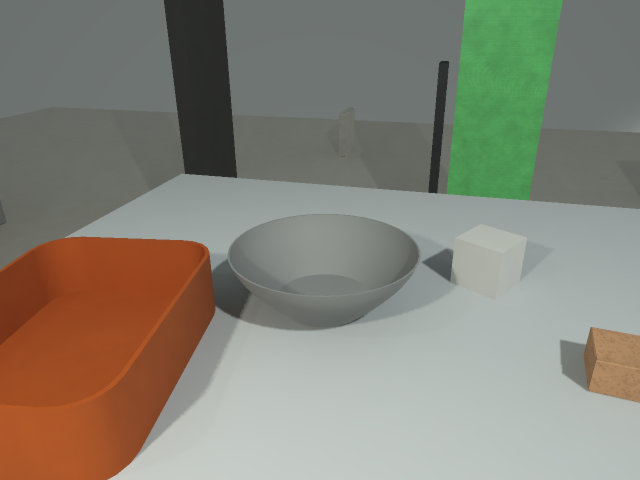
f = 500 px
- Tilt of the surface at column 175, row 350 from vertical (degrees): 0°
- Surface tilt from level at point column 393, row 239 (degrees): 62°
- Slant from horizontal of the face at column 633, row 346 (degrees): 0°
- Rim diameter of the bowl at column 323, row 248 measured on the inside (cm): 16.7 cm
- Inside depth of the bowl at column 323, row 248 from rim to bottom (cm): 5.0 cm
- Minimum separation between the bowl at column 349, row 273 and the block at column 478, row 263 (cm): 5.0 cm
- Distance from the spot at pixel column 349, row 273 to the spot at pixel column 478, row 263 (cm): 12.5 cm
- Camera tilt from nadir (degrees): 66°
